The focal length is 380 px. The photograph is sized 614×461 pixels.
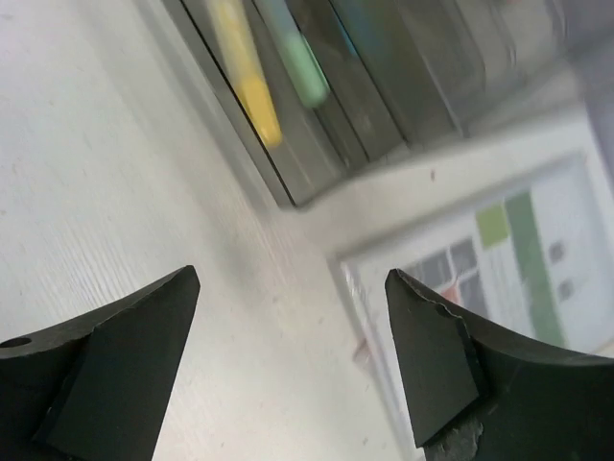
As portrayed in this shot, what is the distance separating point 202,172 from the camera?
31.4 centimetres

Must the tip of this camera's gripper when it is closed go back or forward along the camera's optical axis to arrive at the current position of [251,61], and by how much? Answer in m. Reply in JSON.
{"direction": "forward", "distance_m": 0.100}

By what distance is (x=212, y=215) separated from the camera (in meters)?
0.32

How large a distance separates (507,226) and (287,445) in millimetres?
304

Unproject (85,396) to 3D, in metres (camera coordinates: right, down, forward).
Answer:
(-0.045, 0.032, 0.075)

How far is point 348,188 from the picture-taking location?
34.9cm

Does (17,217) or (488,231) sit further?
(488,231)

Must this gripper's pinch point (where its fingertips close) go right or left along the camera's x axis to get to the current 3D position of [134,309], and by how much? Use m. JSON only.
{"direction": "left", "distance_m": 0.039}

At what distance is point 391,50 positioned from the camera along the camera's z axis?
0.661ft

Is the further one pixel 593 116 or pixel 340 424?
pixel 593 116

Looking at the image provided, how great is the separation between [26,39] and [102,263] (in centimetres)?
17.6

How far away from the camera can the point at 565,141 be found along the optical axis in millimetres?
414

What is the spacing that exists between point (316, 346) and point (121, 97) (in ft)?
0.87

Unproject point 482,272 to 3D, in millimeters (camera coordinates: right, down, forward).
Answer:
(175, 36, 375)

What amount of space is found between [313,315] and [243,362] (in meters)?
0.07

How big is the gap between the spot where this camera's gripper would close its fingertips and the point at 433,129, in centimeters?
12.9

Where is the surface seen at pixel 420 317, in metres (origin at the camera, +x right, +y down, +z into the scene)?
(0.032, 0.023, 0.106)

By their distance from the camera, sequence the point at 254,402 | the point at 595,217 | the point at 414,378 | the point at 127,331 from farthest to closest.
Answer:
1. the point at 595,217
2. the point at 254,402
3. the point at 414,378
4. the point at 127,331

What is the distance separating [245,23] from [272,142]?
0.08 metres

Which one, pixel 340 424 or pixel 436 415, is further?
pixel 340 424

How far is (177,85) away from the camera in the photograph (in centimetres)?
30.8

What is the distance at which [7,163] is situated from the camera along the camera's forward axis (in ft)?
0.91

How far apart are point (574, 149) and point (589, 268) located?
5.32 inches

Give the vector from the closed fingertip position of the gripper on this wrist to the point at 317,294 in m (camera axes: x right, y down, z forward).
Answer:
(0.015, 0.036, 0.192)

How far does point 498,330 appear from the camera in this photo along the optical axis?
8.7cm

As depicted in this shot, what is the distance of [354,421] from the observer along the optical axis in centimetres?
35.3

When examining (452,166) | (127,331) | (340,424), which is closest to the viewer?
(127,331)
